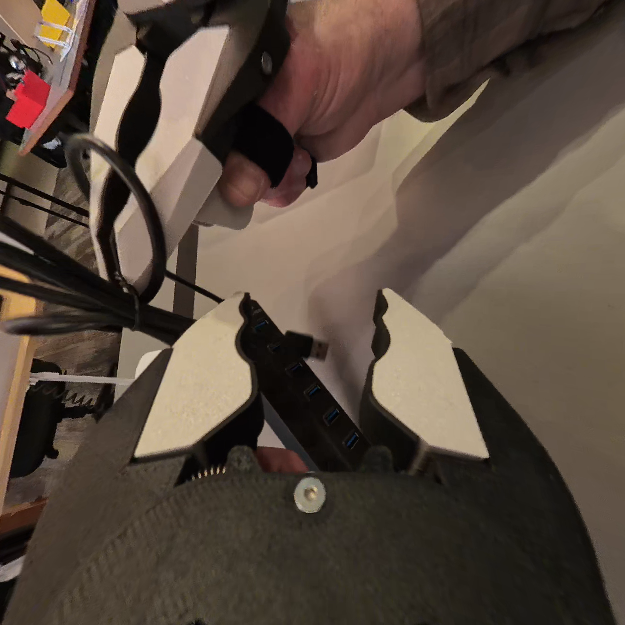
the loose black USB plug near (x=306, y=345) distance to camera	20 centimetres
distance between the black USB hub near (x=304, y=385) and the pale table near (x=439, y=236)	17 centimetres
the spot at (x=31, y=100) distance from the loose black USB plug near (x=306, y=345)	255 centimetres
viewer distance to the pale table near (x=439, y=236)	22 centimetres
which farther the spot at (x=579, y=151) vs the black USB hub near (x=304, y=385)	the spot at (x=579, y=151)
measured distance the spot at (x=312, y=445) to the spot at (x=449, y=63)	23 centimetres
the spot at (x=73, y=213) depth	325 centimetres
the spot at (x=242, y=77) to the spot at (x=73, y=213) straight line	448 centimetres
